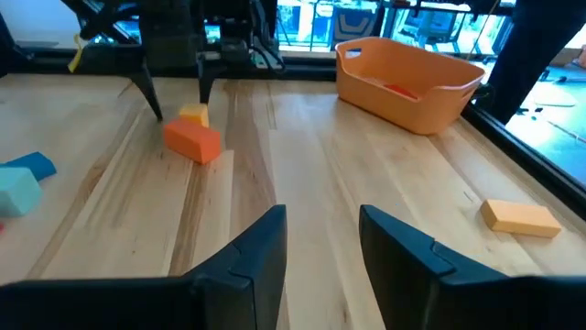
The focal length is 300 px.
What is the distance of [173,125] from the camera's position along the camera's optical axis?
0.334 meters

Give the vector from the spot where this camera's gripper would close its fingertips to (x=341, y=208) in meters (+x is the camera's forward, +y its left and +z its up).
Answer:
(0.186, -0.032, -0.023)

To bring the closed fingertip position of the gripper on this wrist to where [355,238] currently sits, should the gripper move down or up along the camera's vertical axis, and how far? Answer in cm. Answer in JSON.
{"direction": "down", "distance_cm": 4.6}

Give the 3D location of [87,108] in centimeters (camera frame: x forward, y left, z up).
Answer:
(40.4, 29.0, 7.9)

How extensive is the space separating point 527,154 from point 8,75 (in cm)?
76.0

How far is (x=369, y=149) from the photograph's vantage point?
15.13 inches

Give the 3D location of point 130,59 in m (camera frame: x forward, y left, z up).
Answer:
(0.338, 0.193, 0.122)

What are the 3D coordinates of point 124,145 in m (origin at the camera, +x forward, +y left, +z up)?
(0.346, 0.204, 0.024)

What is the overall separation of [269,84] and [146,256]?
1.193 feet

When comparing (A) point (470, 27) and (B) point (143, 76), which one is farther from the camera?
(A) point (470, 27)

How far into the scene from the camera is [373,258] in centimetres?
9.1

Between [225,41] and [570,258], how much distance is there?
17.03 inches

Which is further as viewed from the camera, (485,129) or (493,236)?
(485,129)

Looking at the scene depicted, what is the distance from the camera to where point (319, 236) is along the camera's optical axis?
0.264m

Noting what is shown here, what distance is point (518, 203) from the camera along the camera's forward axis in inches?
12.76

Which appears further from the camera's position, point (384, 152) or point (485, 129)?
point (485, 129)

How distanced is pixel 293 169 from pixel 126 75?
8.78 inches

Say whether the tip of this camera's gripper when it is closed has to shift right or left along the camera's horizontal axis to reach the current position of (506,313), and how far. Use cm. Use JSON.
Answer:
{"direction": "right", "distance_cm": 1.8}

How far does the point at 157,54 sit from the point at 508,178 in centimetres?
42.3

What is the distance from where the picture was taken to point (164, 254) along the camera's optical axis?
0.236 metres

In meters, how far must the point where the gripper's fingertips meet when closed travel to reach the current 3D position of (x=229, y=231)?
0.172

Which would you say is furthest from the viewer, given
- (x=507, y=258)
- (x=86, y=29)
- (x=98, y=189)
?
(x=86, y=29)

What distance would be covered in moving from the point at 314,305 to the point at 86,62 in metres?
0.336

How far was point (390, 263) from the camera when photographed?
0.256ft

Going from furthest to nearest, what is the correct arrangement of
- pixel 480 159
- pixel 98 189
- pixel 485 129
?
pixel 485 129, pixel 480 159, pixel 98 189

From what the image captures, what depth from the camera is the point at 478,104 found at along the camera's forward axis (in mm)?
492

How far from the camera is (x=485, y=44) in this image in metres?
3.241
